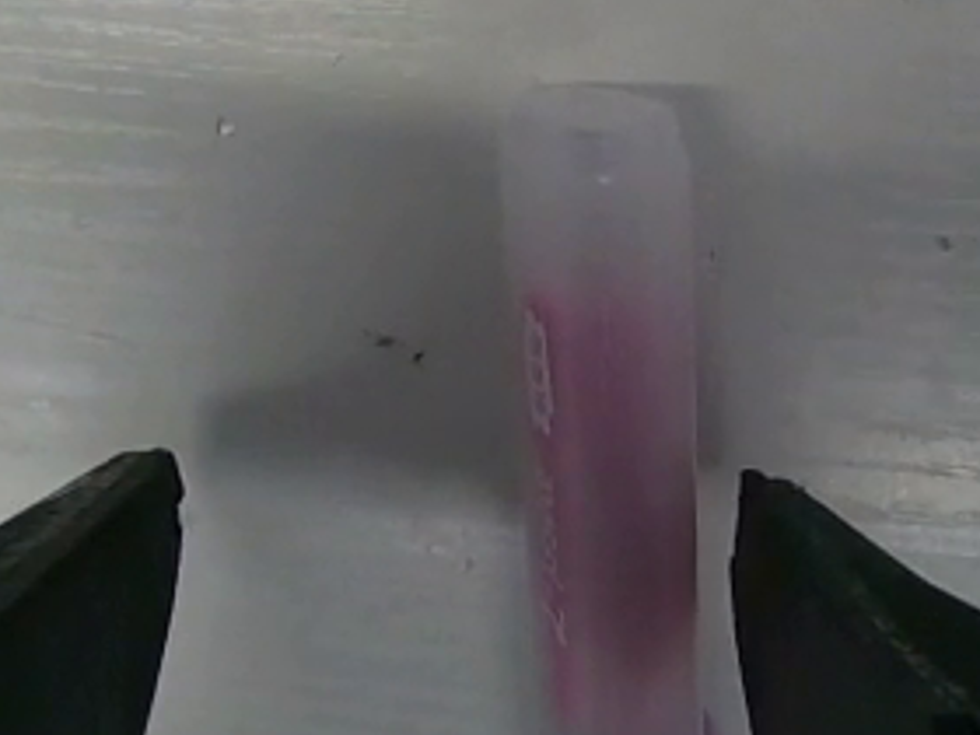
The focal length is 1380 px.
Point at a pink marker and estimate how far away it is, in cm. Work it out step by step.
Location: (589, 155)
Opposite edges: (533, 578), (693, 567)
Size in pixels = sqrt((693 - 533)^2 + (578 - 567)^2) = 160 px
Actual size: about 1.8 cm
Distance = focal length * actual size / size in pixels = 1380 * 1.8 / 160 = 15.5 cm
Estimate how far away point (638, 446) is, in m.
0.143
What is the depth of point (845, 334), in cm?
15.3
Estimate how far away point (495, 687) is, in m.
0.171
